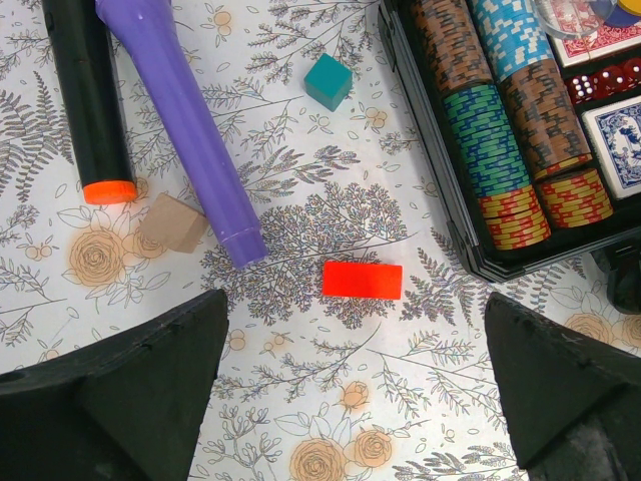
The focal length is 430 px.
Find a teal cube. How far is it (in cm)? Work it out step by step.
Position in the image: (329, 80)
Opposite edges: (315, 100), (342, 64)
Size in pixels = sqrt((342 - 315)^2 + (100 - 64)^2) = 45 px
Physical size ≈ 3.0 cm
Depth = focal length * physical size / size in pixels = 430 * 3.0 / 45 = 28.7 cm
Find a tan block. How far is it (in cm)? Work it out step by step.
Position in the image: (174, 224)
Opposite edges: (149, 211), (199, 239)
Size in pixels = sqrt((199 - 149)^2 + (239 - 211)^2) = 57 px
Physical size ≈ 3.7 cm
Depth = focal length * physical size / size in pixels = 430 * 3.7 / 57 = 27.9 cm
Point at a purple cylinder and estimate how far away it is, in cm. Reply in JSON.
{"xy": [139, 19], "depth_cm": 28.4}
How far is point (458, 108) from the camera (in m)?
0.284
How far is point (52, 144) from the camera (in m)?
0.319
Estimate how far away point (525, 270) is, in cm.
26.6
